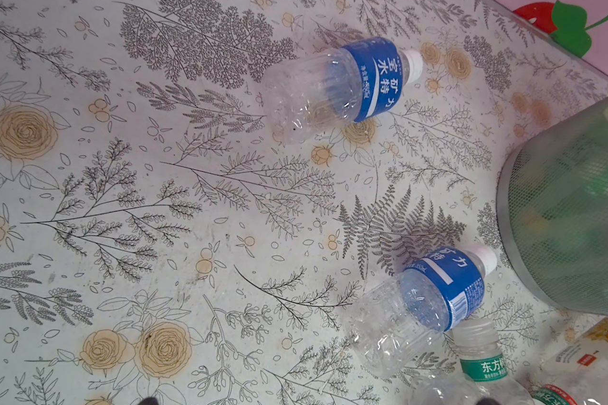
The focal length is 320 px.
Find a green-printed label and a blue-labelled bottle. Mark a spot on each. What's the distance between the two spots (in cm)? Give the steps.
Green-printed label: at (485, 370), depth ≈ 30.1 cm
Blue-labelled bottle: at (329, 88), depth ≈ 26.0 cm
Gap in the image plane ≈ 27.3 cm
Depth gap = 30.1 - 26.0 = 4.1 cm
Straight-line distance = sqrt(gap in the image plane^2 + depth gap^2) = sqrt(27.3^2 + 4.1^2) = 27.6 cm
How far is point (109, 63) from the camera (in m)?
0.26
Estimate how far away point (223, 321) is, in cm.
26.6
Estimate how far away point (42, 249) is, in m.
0.23
